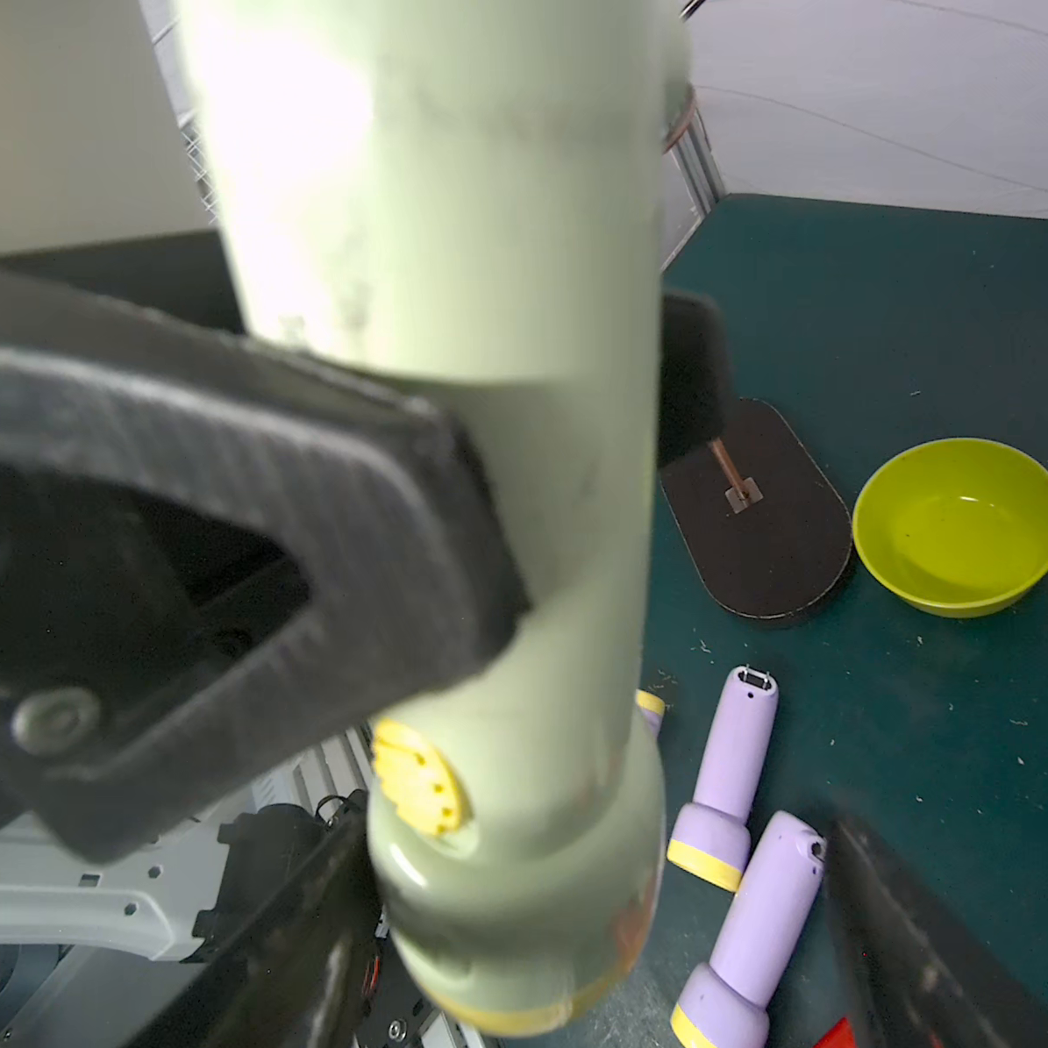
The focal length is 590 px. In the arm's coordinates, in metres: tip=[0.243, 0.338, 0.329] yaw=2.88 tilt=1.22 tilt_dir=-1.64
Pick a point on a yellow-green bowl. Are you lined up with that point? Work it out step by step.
Yellow-green bowl: at (958, 531)
Going straight down, the gripper lands at: (596, 849)
Error right in the image: about 0.119 m
Error up in the image: about 0.230 m
Image right, in the arm's axes = (cos(yaw), sin(yaw)) = (cos(2.88), sin(2.88)) = (-0.966, 0.259)
Image up, in the arm's axes = (-sin(yaw), cos(yaw)) = (-0.259, -0.966)
Move = error right * image right + error up * image up = 0.119 * (-0.966, 0.259) + 0.230 * (-0.259, -0.966) = (-0.175, -0.191) m
Goal = tip + move = (0.243, 0.338) + (-0.175, -0.191) = (0.068, 0.147) m
Distance to move = sqrt((-0.175)^2 + (-0.191)^2) = 0.259 m
Lined up (within 0.02 m)? 0.259 >= 0.02, so no
